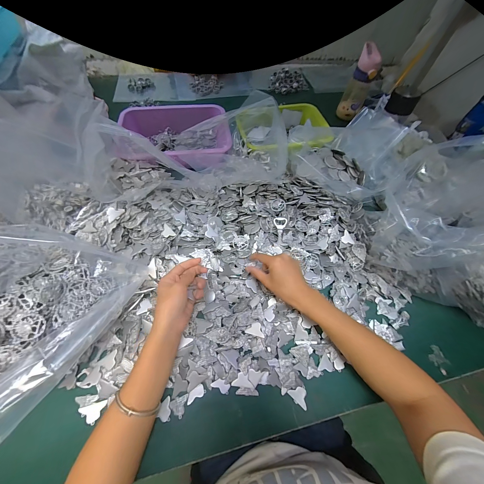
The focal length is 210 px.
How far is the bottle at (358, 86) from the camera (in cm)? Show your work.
Edges: (376, 45), (343, 120)
Actual size: about 27.5 cm
Size in the image = sqrt((376 - 343)^2 + (120 - 45)^2) = 82 px
Depth = focal length * actual size / size in the image = 210 * 27.5 / 82 = 70.4 cm
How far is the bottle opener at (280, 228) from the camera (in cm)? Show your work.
Edges: (284, 217), (278, 245)
Actual size: about 6.3 cm
Size in the image = sqrt((284 - 278)^2 + (245 - 217)^2) = 29 px
Depth = focal length * actual size / size in the image = 210 * 6.3 / 29 = 45.6 cm
